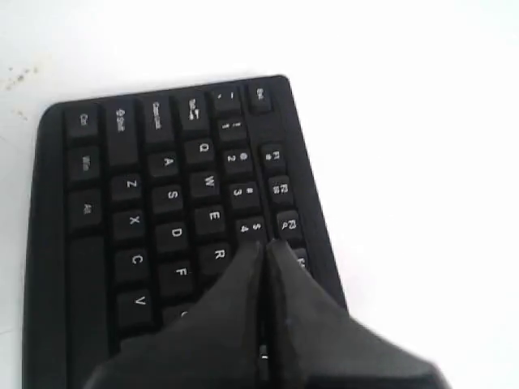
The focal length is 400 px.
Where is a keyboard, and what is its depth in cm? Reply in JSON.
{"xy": [154, 182], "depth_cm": 20.4}
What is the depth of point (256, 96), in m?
0.23
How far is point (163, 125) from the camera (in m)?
0.21
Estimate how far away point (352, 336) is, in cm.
6.6
